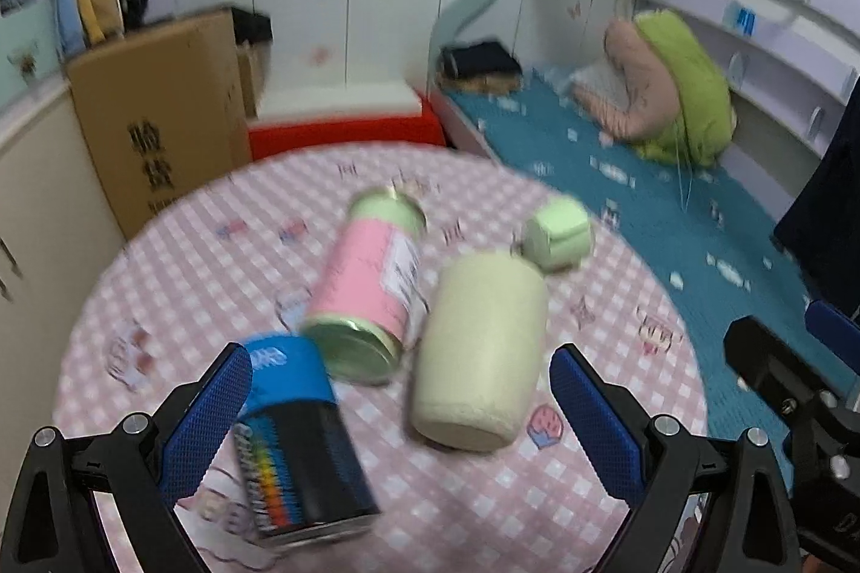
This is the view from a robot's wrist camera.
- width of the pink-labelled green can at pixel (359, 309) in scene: 2.5 inches
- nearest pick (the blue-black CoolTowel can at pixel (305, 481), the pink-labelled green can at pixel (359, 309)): the blue-black CoolTowel can
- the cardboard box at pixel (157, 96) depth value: 30.4 inches
